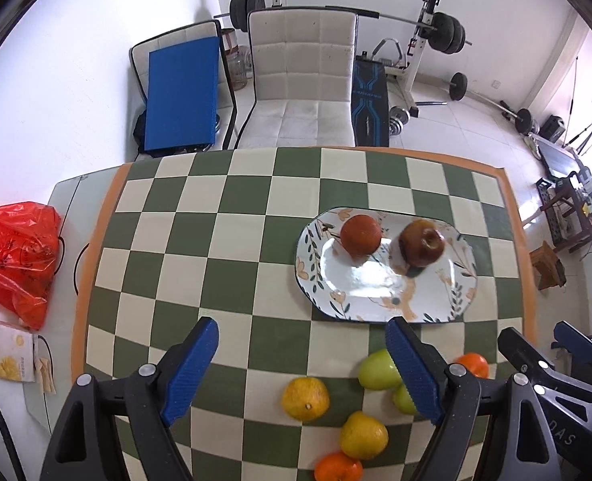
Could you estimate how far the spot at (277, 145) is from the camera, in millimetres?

811 millimetres.

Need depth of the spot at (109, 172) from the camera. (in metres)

0.436 metres.

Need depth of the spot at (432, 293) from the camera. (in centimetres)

31.0 centimetres.

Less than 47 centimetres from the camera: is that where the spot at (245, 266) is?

Yes.

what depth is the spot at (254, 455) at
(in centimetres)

23.8 centimetres.

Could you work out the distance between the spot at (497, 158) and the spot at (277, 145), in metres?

1.751 metres.

